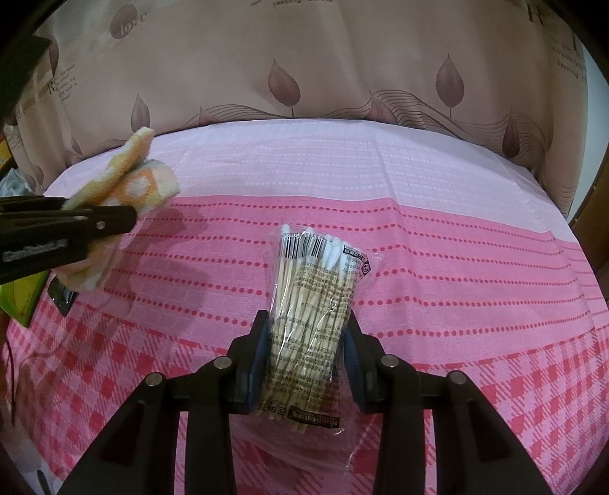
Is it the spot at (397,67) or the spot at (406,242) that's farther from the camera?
The spot at (397,67)

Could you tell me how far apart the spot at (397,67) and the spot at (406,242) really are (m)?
0.293 m

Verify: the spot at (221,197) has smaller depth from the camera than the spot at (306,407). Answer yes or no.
No

